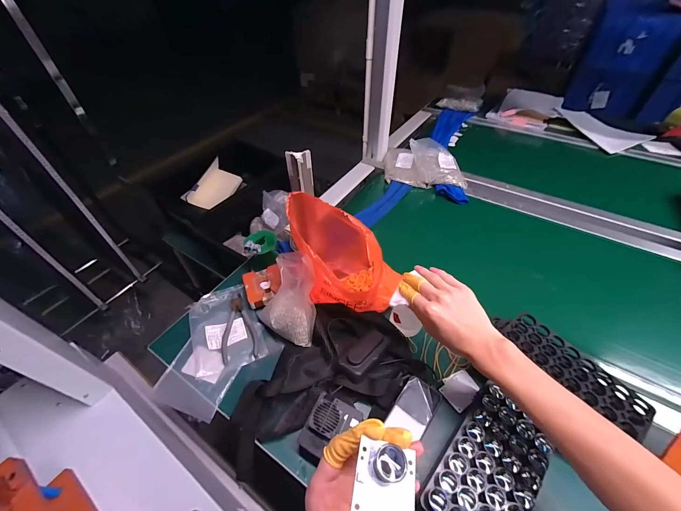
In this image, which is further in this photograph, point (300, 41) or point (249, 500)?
point (300, 41)

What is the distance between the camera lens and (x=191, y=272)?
1.282 m

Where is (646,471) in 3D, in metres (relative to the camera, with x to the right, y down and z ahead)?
(0.267, 0.189, 0.254)

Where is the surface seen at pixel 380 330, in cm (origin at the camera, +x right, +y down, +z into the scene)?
(7.5, 14.1, 54.4)

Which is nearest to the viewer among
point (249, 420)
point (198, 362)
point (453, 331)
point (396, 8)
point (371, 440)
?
point (371, 440)

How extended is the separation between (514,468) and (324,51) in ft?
8.661

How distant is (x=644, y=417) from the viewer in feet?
1.286

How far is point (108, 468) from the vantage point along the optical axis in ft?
1.448

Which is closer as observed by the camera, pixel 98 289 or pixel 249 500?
pixel 249 500

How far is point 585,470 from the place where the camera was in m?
0.280

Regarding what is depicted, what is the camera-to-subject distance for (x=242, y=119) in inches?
68.06

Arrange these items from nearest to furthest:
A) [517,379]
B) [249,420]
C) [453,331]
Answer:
[517,379] < [453,331] < [249,420]

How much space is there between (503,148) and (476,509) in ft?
4.087

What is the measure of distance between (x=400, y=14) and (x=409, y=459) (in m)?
0.880

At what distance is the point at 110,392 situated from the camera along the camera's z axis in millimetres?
494

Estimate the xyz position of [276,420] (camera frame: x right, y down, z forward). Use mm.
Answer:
(-99, 253, 446)

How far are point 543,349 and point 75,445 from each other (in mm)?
749

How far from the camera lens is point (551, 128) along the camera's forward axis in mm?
1089

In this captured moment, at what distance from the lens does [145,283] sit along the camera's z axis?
1.272 metres

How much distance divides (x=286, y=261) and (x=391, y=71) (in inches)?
24.12

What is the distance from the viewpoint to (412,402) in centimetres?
42.2

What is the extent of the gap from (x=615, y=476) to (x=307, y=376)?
365mm
